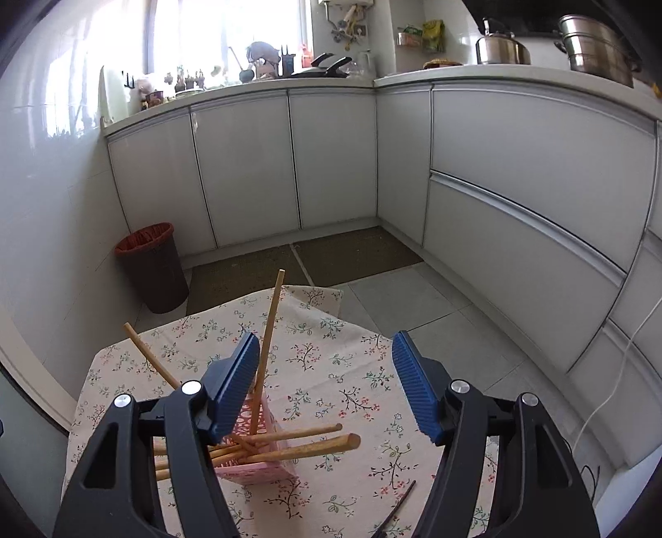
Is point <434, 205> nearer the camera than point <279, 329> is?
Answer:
no
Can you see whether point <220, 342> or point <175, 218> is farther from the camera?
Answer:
The more distant is point <175, 218>.
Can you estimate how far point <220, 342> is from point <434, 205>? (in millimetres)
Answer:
~800 mm
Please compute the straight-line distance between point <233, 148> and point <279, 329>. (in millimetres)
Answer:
805 mm or so.
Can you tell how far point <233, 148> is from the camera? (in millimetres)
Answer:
881 mm from the camera.
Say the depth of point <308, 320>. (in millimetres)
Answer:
The depth is 429 mm.
